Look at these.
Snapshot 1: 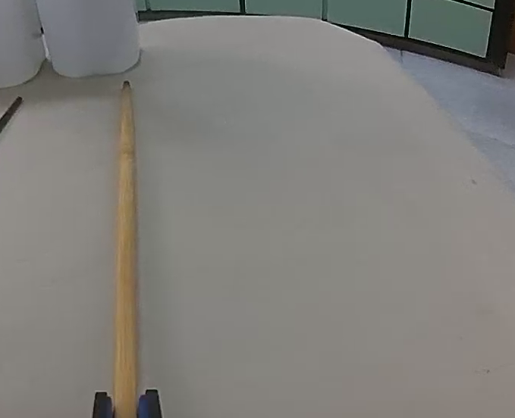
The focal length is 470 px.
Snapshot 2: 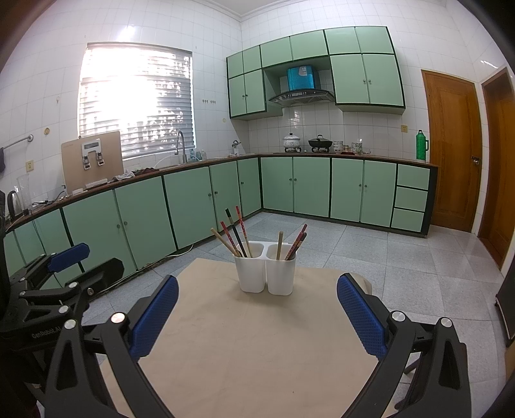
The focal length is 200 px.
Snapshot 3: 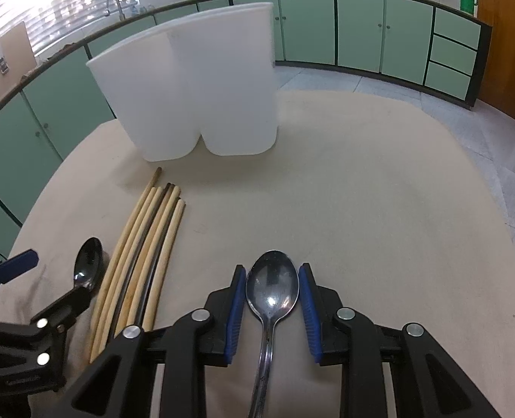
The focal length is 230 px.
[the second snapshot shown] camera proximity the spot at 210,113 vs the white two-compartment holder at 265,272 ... white two-compartment holder at 265,272
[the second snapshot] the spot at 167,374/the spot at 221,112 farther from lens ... spot at 221,112
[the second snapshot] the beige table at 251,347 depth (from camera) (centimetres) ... 33.5
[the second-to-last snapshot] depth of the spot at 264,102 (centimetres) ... 223.1
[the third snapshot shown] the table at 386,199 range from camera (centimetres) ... 14.2
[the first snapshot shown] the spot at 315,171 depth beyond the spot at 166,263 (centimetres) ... 5.1
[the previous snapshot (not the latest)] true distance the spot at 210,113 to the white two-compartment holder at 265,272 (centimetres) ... 248.7
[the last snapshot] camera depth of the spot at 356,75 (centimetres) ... 150.8
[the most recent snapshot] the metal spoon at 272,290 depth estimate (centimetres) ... 11.3
